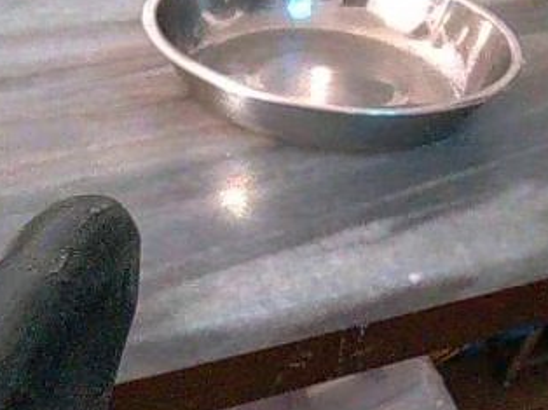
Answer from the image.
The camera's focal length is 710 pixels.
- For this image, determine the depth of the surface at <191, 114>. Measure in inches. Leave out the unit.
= 10.9
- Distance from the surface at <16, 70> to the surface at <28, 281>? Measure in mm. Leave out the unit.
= 241
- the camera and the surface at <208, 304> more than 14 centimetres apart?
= yes
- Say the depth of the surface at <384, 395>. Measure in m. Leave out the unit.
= 0.745
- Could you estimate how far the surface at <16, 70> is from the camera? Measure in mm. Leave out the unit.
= 295
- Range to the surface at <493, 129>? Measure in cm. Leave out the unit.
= 28.6
